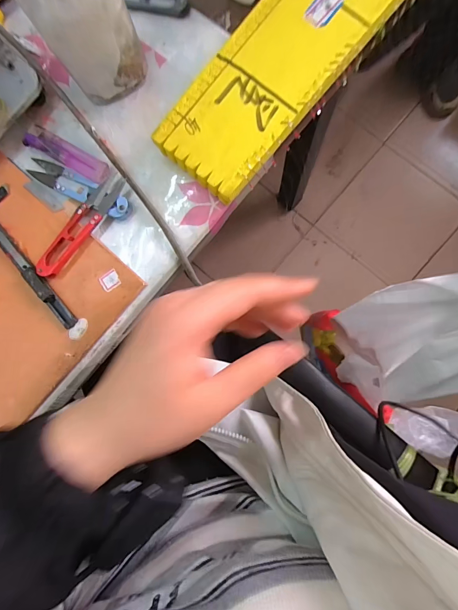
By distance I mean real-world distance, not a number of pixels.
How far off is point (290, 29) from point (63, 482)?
0.341 m

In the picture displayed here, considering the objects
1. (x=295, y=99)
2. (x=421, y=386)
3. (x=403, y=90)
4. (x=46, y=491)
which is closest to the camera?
(x=46, y=491)

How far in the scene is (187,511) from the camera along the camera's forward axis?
286 millimetres

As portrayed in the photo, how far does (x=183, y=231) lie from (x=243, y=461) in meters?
0.206

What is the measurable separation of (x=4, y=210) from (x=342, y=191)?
863 mm

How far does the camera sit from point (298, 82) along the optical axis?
0.823ft

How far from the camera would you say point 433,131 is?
3.013 ft

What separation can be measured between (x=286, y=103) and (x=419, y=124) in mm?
899

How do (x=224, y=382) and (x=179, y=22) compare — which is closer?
(x=224, y=382)

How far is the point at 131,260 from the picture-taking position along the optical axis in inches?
10.98

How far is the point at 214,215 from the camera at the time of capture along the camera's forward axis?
0.914ft

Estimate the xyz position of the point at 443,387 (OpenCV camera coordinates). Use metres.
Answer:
(0.209, 0.081, 0.324)

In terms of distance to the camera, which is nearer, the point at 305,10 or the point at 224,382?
the point at 224,382

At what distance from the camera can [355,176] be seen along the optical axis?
93.8cm

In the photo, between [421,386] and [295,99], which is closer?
[295,99]

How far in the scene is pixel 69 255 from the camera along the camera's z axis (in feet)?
0.917

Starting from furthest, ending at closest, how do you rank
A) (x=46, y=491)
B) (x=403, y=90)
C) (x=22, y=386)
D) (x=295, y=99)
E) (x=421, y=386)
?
(x=403, y=90) > (x=421, y=386) > (x=22, y=386) > (x=295, y=99) > (x=46, y=491)

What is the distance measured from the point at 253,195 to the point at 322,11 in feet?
2.139

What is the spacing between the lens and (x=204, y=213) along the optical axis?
283 mm

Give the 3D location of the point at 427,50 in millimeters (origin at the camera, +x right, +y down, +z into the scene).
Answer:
(481, -619, 805)

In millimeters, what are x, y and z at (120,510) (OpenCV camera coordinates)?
(-67, 126, 205)

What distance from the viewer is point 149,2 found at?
0.291 m

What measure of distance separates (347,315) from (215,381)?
0.337 meters
